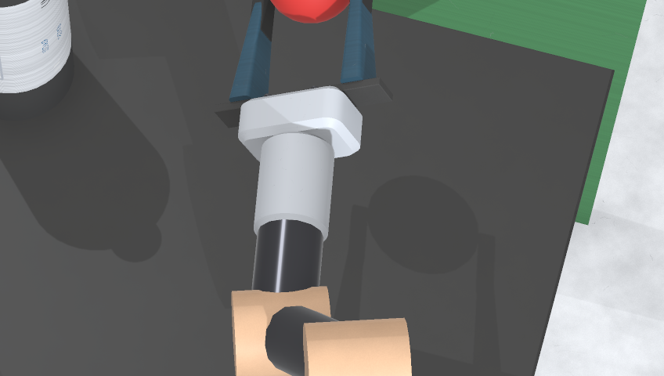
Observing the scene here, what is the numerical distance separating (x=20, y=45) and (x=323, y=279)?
0.900 ft

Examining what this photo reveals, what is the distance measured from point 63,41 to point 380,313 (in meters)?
0.303

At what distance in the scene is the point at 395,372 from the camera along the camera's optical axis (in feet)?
4.924

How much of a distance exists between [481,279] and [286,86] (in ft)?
0.702

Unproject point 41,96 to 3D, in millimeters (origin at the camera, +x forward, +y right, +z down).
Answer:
(1889, -214, -67)

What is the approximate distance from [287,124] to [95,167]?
26.7 cm

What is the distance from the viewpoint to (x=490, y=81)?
193.8 cm

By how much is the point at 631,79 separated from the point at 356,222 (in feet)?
2.778

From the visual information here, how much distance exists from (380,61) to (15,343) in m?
0.355

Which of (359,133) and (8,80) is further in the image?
(8,80)

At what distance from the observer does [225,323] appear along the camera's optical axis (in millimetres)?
1832

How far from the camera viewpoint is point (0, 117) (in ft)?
6.248

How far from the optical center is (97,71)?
193.0 cm

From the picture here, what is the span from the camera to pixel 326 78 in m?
1.934

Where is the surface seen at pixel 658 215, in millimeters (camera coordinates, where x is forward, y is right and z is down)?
(2582, 328, 27)

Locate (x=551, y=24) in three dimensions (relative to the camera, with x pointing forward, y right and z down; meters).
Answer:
(2.283, 0.196, -0.145)

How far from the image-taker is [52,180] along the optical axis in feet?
6.179

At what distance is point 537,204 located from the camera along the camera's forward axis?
74.32 inches

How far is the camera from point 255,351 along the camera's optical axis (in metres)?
1.593

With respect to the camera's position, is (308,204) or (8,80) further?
(8,80)

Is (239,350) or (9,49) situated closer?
(239,350)
